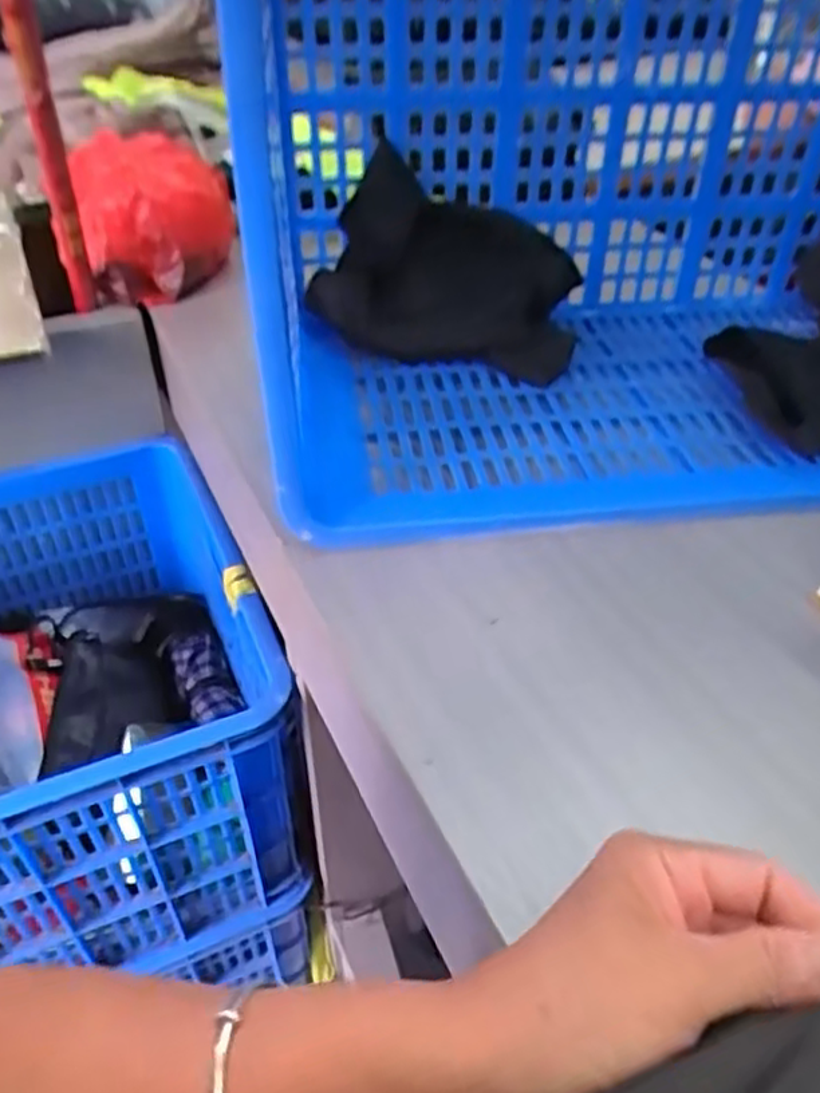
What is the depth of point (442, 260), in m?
0.638
